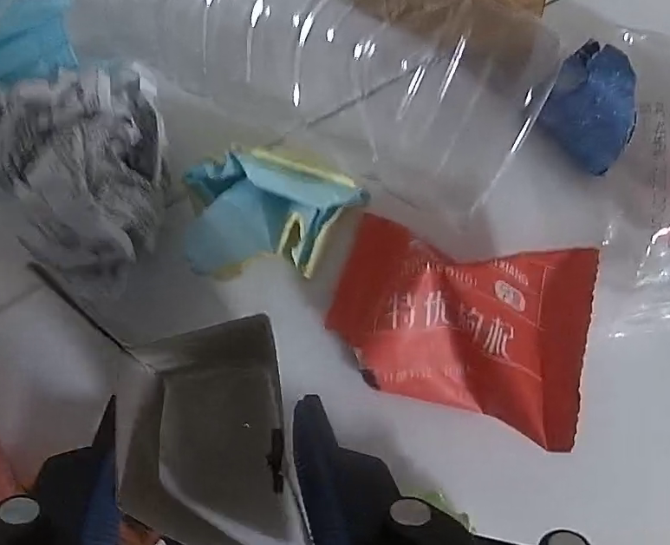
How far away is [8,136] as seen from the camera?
5.54 inches

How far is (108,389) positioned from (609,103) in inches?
7.90

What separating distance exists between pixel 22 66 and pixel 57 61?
0.01 metres

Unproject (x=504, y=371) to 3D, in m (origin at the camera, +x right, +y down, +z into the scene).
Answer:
(0.051, 0.028, 0.150)

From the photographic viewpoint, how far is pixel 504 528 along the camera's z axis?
0.548 feet

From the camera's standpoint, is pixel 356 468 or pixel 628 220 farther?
pixel 628 220

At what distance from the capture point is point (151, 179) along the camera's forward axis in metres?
0.17

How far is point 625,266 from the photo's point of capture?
0.19 metres

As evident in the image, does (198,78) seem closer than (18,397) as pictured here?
No

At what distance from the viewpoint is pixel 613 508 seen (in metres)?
0.17

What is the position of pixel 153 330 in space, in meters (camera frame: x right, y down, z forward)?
(-0.061, 0.020, 0.173)

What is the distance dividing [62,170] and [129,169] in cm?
2.3

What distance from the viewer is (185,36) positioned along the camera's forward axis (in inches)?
8.00

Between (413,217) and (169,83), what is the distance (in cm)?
10.8

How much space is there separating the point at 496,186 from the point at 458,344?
0.237 ft

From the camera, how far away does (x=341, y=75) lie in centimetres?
20.2

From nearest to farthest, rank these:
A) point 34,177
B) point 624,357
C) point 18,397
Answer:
point 34,177, point 18,397, point 624,357

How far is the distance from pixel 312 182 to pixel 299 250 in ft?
0.07

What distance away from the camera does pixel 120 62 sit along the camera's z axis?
197 millimetres

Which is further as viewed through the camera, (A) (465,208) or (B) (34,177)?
(A) (465,208)

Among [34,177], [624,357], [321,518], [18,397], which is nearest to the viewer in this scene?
[321,518]

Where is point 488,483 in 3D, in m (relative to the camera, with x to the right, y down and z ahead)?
(0.056, 0.071, 0.170)

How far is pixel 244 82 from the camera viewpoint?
7.84 inches
